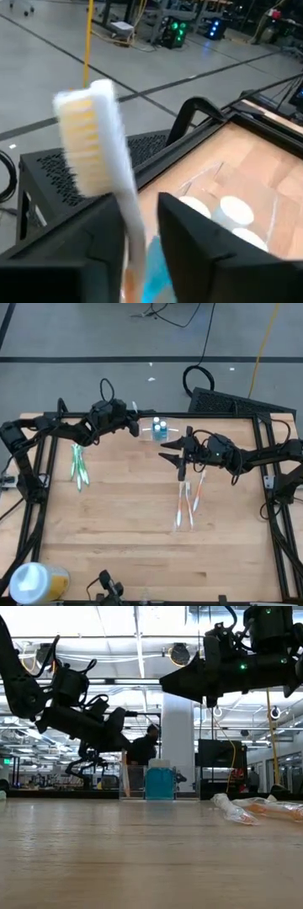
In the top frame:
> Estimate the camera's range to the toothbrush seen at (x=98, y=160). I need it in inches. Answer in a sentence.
The toothbrush seen at (x=98, y=160) appears at a camera distance of 3.1 in.
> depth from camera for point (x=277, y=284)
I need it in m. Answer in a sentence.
From the lens, point (x=277, y=284) is about 0.041 m away.
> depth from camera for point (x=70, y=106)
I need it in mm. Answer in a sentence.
The range from the camera to point (x=70, y=106) is 72 mm.
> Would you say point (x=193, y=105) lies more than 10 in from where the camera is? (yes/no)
Yes
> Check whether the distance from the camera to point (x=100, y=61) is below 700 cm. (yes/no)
Yes
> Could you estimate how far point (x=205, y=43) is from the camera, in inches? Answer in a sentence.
In camera coordinates, point (x=205, y=43) has a depth of 218.0 in.
